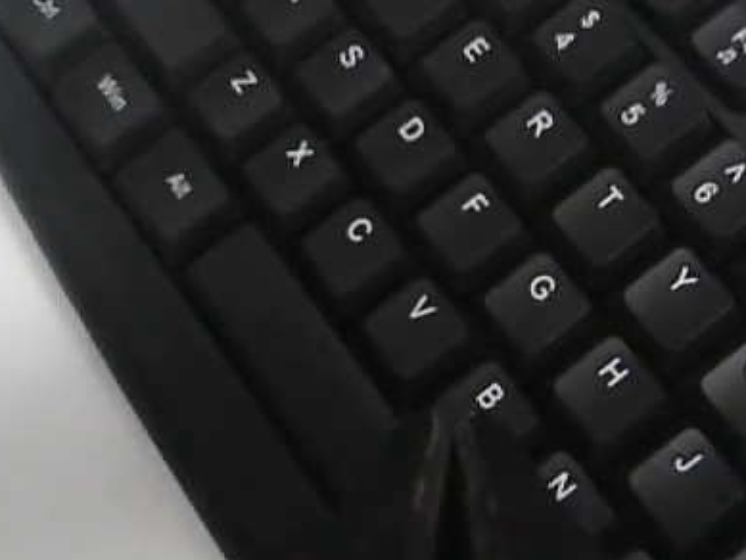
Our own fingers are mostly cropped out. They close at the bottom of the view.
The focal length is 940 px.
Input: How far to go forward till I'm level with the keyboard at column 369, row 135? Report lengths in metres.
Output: Approximately 0.07 metres
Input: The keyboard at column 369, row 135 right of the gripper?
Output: No
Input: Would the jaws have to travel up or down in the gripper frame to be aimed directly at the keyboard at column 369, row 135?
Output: Up
